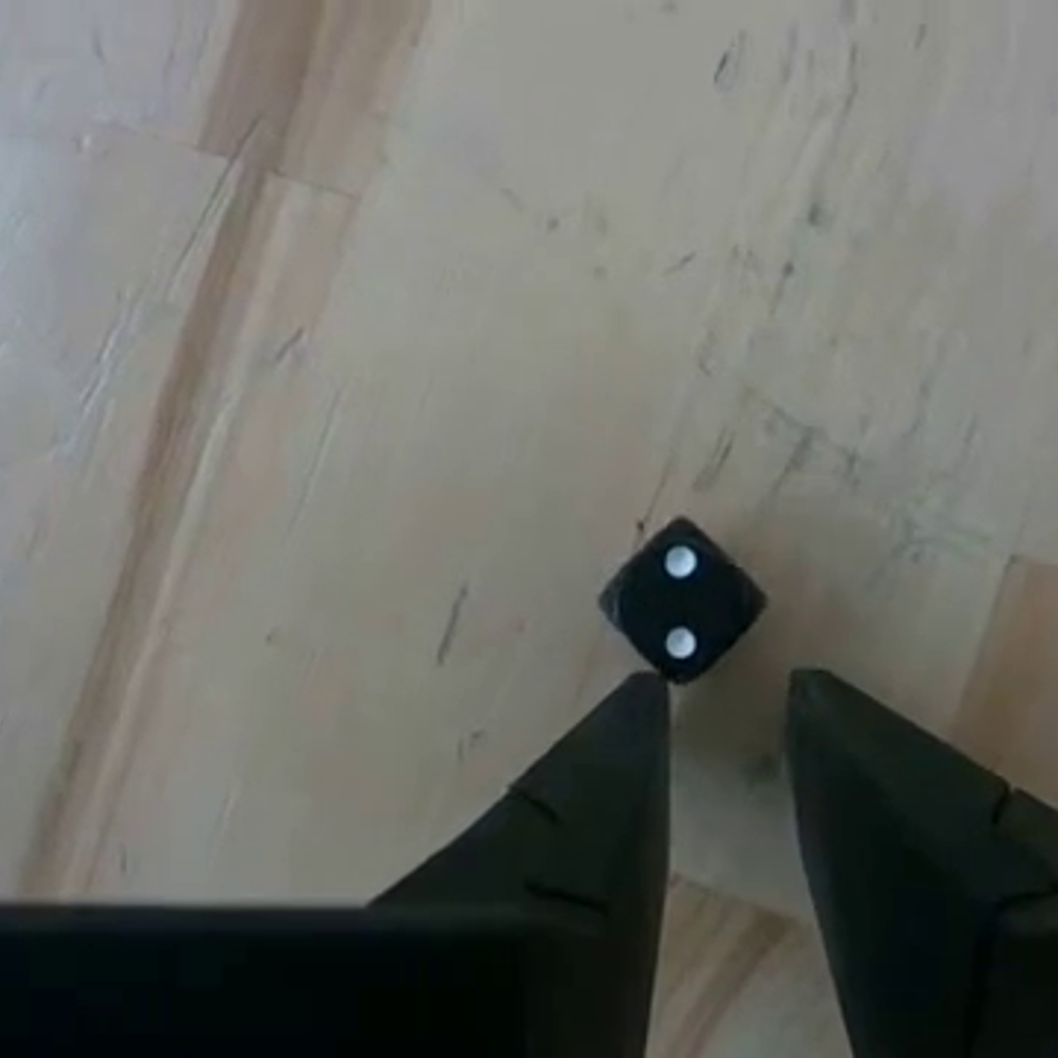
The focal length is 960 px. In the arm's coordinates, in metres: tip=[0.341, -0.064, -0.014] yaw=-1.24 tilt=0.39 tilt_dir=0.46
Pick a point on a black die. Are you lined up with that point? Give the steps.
Black die: at (683, 598)
Going straight down, the gripper lands at: (736, 700)
Gap right in the picture ≈ -0.007 m
Gap up in the picture ≈ 0.012 m
Picture right, in the arm's axes = (cos(yaw), sin(yaw)) = (cos(-1.24), sin(-1.24)) = (0.325, -0.946)
Picture up, in the arm's axes = (-sin(yaw), cos(yaw)) = (0.946, 0.325)
Move = gap right × picture right + gap up × picture up = -0.007 × (0.325, -0.946) + 0.012 × (0.946, 0.325) = (0.009, 0.011) m
Target = tip + move = (0.341, -0.064) + (0.009, 0.011) = (0.350, -0.053) m
Distance to move = √(0.009² + 0.011²) = 0.014 m
Lined up (within 0.02 m)? 0.014 < 0.02, so yes
